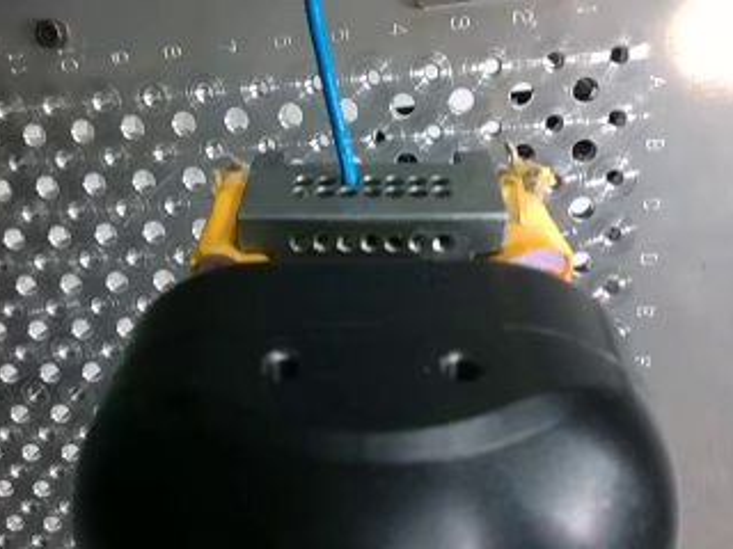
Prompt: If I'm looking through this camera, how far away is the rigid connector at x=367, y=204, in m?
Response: I'd estimate 0.124 metres.

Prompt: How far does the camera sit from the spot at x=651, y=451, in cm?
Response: Approximately 8.0 centimetres.

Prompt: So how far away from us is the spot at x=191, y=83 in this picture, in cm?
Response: 24.8 centimetres or so.

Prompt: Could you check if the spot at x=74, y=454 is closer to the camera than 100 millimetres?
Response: No

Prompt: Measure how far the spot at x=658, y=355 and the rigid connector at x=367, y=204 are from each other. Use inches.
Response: ~7.1 inches

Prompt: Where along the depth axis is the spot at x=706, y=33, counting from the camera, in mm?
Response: That's 224 millimetres.

